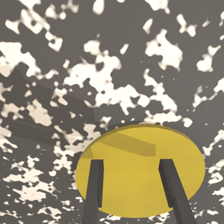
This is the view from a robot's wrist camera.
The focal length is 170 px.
What lateral offset do the fingertips have to make up to be aligned with the coaster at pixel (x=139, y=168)?
Around 0.008m to the right.
Project the fingertip-to-coaster vector onto the approach axis: how long is it?
0.007m.
